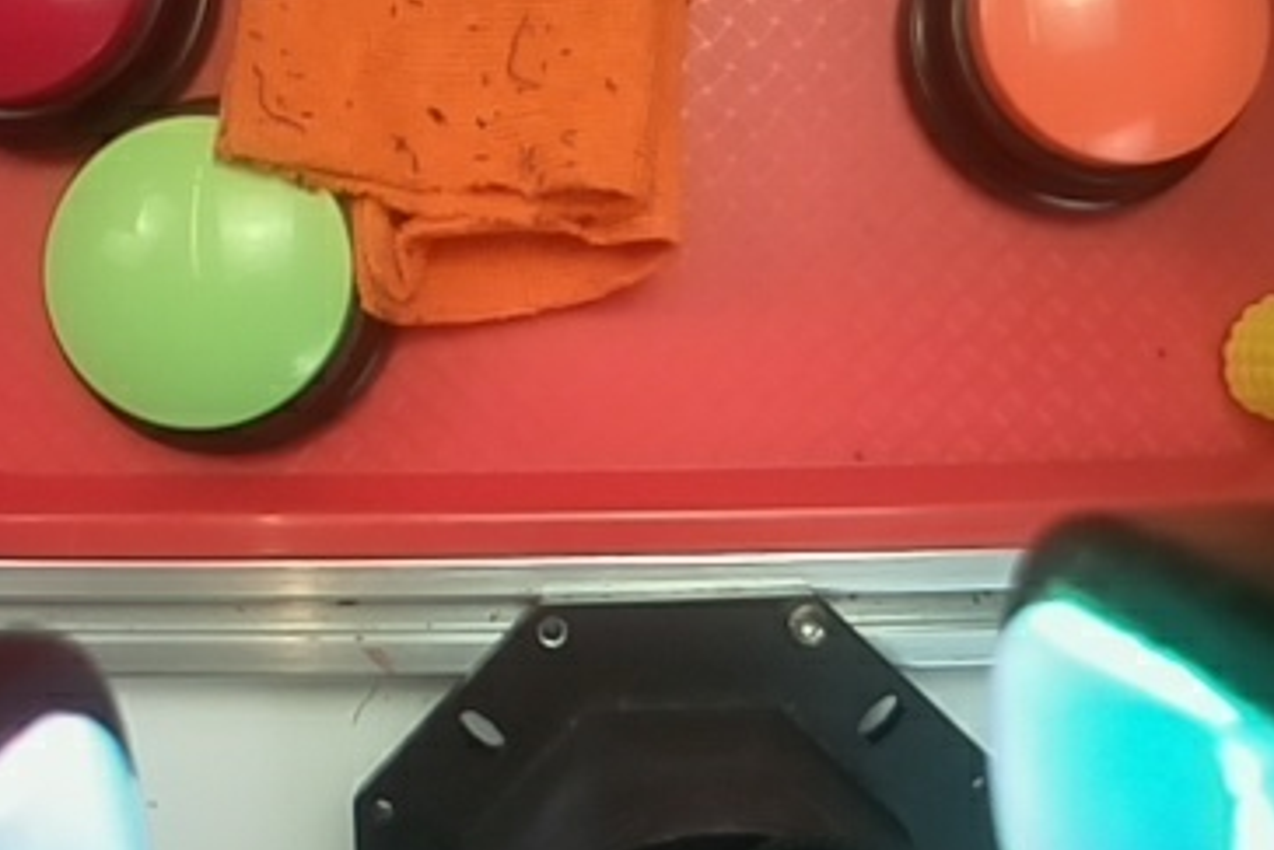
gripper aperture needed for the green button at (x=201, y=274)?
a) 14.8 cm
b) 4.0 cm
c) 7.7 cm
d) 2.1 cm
c
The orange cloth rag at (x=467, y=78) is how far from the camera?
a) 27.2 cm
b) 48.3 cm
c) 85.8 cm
a
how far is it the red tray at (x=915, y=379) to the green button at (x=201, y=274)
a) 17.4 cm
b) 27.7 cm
a
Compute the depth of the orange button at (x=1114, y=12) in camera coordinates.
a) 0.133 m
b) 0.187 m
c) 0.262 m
c
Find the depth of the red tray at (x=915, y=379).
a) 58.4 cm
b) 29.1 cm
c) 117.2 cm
b
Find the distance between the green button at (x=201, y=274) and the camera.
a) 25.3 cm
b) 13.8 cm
a
